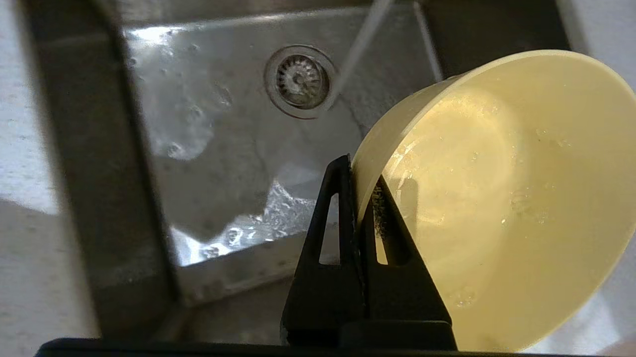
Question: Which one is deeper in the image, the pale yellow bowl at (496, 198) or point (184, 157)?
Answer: Point (184, 157).

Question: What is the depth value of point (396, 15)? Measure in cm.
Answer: 54 cm.

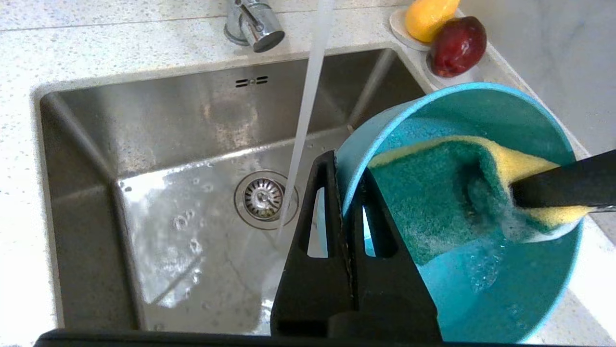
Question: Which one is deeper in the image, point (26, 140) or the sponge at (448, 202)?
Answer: Point (26, 140).

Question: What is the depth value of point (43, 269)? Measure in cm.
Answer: 26 cm.

